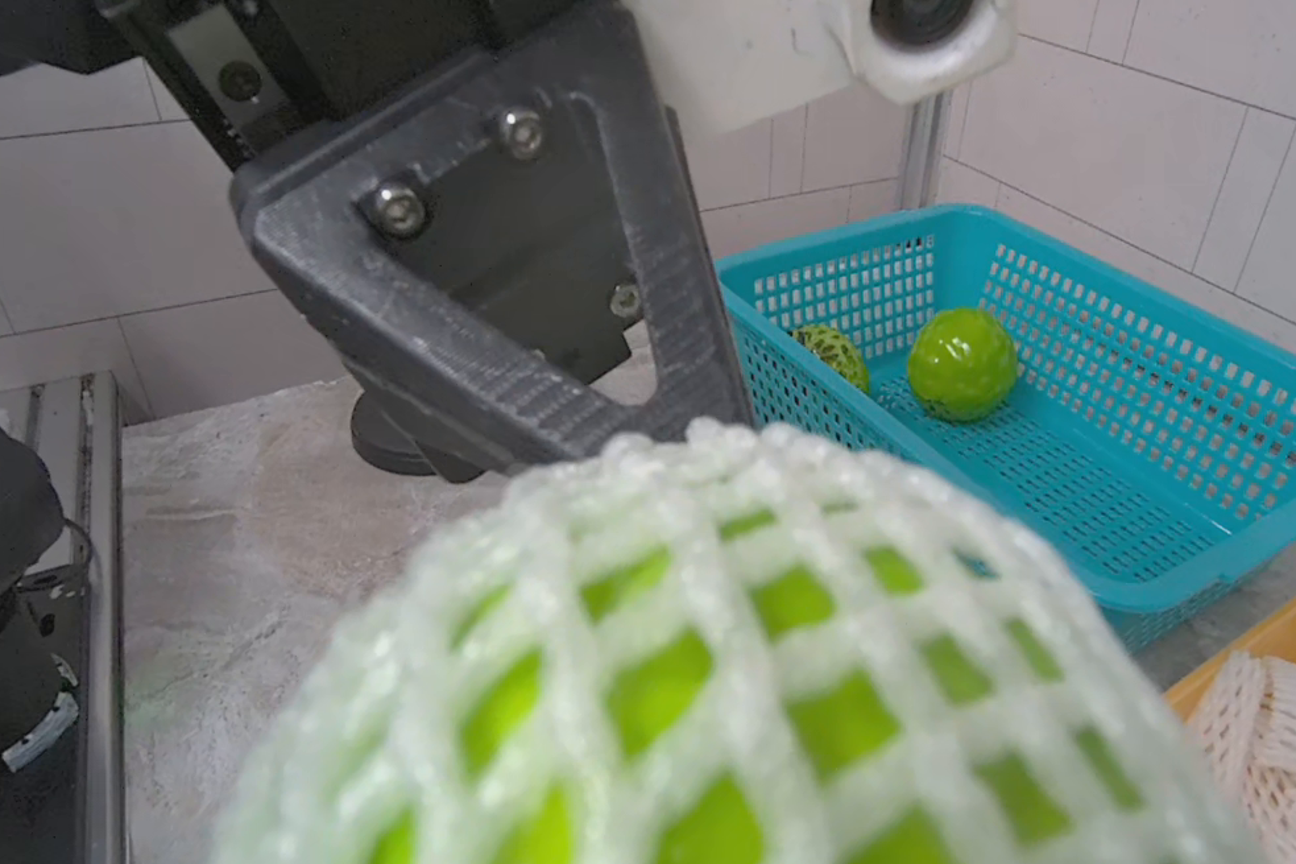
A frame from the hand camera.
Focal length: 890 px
Do you know how wide the fruit at <964, 367> is?
Answer:
7.4 cm
What distance is the fruit at <964, 367> from the camera at?
Answer:
60.5 cm
